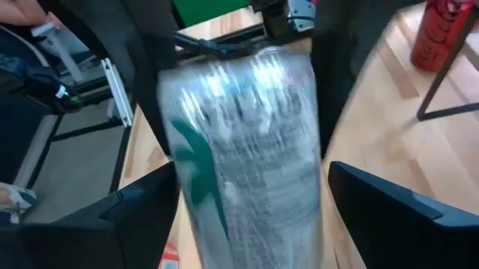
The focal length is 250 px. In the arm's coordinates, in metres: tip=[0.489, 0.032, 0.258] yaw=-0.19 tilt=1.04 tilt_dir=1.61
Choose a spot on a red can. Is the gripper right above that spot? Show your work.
Red can: pixel (446, 12)
Spot straight below the gripper: (261, 174)
Offset right in the image ≈ 0.210 m
Offset up in the image ≈ 0.249 m
Image right, in the arm's axes = (cos(yaw), sin(yaw)) = (cos(-0.19), sin(-0.19)) = (0.982, -0.189)
Image up, in the arm's axes = (-sin(yaw), cos(yaw)) = (0.189, 0.982)
Move = offset right × image right + offset up × image up = 0.210 × (0.982, -0.189) + 0.249 × (0.189, 0.982) = (0.253, 0.205) m
Target = tip + move = (0.489, 0.032) + (0.253, 0.205) = (0.742, 0.237) m
Distance to move = √(0.253² + 0.205²) = 0.326 m
Lined up (within 0.02 m)? 0.326 ≥ 0.02, so no
